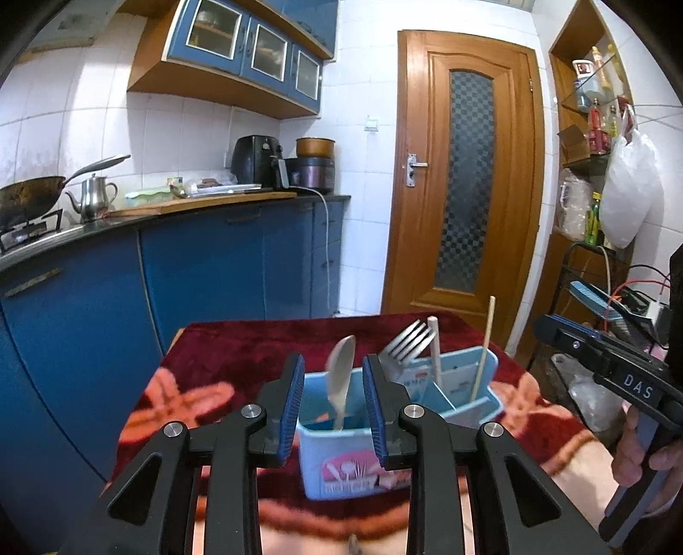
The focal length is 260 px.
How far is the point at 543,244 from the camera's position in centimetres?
111.5

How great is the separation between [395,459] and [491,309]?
218 millimetres

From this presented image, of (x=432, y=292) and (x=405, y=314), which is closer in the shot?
(x=405, y=314)

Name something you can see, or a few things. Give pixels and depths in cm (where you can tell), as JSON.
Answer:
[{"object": "kettle", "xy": [91, 198]}, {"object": "spoon", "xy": [340, 380], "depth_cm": 19.1}, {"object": "wooden door", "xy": [465, 179], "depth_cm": 118.5}, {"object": "fork", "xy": [405, 341], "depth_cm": 20.4}, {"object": "red cloth table", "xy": [238, 354], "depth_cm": 37.2}, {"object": "light blue utensil holder", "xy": [359, 452], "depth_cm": 15.4}]

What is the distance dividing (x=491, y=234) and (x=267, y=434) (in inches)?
59.17

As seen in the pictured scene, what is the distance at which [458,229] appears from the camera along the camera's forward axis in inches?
50.96

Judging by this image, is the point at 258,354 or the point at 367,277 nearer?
the point at 258,354

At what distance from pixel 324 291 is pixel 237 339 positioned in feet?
3.691

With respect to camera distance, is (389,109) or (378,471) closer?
(378,471)

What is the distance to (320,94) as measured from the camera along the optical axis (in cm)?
131.4

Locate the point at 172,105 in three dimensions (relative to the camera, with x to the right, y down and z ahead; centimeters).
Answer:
(-73.1, -83.5, 78.4)

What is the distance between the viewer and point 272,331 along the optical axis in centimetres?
44.0

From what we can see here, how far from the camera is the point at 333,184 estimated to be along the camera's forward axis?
1438 mm

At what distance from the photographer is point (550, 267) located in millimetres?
998

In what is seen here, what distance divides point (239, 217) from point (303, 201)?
409 millimetres

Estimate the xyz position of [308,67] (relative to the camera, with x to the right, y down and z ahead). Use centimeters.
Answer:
(-15.7, -131.5, 112.2)

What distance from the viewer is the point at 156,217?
19.56 inches

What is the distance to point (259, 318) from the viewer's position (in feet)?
3.258
